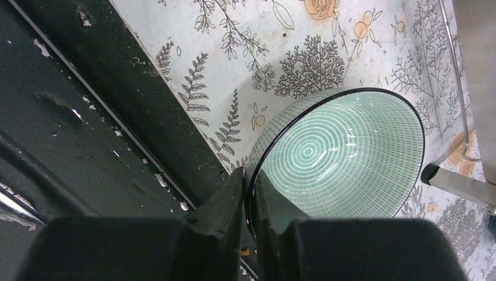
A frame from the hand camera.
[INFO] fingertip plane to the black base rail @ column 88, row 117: 1.4 centimeters
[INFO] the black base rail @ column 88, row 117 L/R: Left
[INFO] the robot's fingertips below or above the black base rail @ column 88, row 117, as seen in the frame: Below
